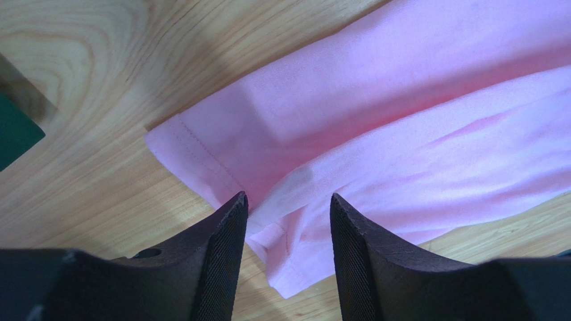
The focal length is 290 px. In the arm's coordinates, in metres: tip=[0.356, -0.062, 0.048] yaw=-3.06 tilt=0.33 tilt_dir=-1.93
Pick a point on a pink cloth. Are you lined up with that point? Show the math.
Pink cloth: pixel (407, 116)
Where the gripper would land: (280, 162)
Gap right in the image ≈ 0.076 m
Gap up in the image ≈ 0.028 m
Image right, in the arm's axes = (cos(yaw), sin(yaw)) = (cos(-3.06), sin(-3.06)) = (-0.997, -0.082)
Image up, in the arm's axes = (-sin(yaw), cos(yaw)) = (0.082, -0.997)
Move = gap right × image right + gap up × image up = 0.076 × (-0.997, -0.082) + 0.028 × (0.082, -0.997) = (-0.073, -0.034) m
New position = tip + move = (0.356, -0.062) + (-0.073, -0.034) = (0.283, -0.096) m
Distance to move = √((-0.073)² + (-0.034)²) = 0.081 m
Lined up (within 0.02 m)? 0.081 ≥ 0.02, so no
